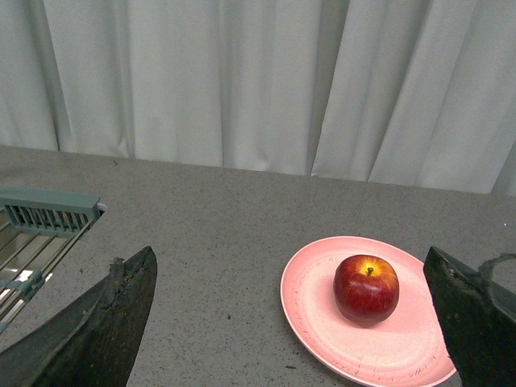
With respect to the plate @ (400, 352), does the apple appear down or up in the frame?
up
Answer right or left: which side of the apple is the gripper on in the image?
left
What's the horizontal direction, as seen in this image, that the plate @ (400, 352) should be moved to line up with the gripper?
left
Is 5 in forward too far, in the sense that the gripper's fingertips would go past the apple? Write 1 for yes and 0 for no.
0
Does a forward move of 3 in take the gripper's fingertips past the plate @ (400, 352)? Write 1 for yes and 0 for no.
0
